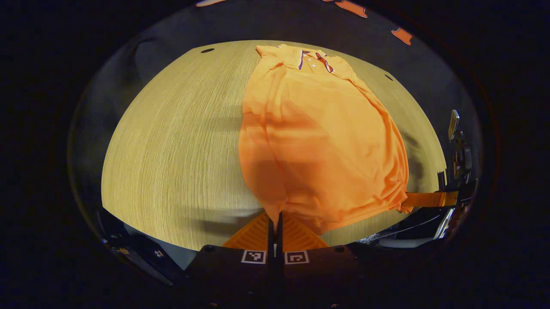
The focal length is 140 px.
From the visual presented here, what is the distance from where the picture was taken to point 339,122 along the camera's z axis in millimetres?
205

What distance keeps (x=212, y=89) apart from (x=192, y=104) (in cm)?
5.2

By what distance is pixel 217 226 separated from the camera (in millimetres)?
139

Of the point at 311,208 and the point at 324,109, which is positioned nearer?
the point at 311,208

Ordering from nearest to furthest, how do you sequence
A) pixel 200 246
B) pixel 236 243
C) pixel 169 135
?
pixel 236 243, pixel 200 246, pixel 169 135

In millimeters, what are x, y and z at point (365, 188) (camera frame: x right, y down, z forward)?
(131, 49, 164)

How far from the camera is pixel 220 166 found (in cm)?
16.8

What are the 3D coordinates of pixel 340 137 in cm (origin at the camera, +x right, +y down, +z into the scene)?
(10.1, -3.5, 19.4)

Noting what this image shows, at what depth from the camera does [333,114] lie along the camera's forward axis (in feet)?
0.688

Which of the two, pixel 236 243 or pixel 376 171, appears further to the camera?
pixel 376 171

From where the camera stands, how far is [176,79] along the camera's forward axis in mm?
227

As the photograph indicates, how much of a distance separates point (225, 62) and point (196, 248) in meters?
0.456

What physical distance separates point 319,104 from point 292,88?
62 millimetres

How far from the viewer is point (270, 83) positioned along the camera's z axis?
222 mm

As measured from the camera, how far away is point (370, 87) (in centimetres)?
28.8

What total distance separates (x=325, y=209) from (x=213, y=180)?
144mm

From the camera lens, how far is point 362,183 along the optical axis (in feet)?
0.545

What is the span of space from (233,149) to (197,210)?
105 mm

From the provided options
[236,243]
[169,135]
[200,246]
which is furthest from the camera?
[169,135]

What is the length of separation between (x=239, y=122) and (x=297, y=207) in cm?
15.7

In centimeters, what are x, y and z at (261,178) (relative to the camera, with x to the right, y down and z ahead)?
(-1.6, 2.8, 16.1)

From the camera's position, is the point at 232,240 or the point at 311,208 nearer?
the point at 232,240

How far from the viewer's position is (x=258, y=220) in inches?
5.00
